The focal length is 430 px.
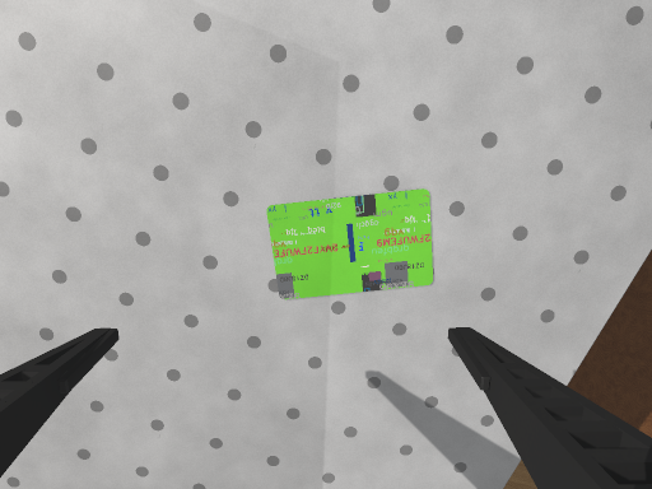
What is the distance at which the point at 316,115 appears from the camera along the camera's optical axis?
0.21 meters

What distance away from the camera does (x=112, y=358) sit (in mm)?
253

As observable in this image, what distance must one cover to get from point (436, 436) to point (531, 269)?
0.390 ft

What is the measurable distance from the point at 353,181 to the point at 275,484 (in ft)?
0.66

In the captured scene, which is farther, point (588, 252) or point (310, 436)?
point (310, 436)

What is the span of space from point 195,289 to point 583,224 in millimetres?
214

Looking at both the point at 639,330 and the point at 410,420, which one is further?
the point at 639,330

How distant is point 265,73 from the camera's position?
20.9 centimetres

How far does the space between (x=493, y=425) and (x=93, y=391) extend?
0.802 feet

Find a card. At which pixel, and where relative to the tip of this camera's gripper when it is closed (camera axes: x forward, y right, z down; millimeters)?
(352, 243), offset (92, 27, -29)

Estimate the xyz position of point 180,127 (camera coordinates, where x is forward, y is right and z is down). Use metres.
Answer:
(0.216, -0.073, -0.059)

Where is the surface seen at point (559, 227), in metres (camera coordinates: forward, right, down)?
(0.231, 0.125, -0.009)

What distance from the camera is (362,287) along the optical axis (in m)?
0.24

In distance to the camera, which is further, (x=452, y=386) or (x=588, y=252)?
(x=452, y=386)

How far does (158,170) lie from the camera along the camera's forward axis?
0.22 meters

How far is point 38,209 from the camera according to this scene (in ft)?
0.75

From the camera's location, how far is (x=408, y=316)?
9.66 inches

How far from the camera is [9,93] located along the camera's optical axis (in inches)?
8.33
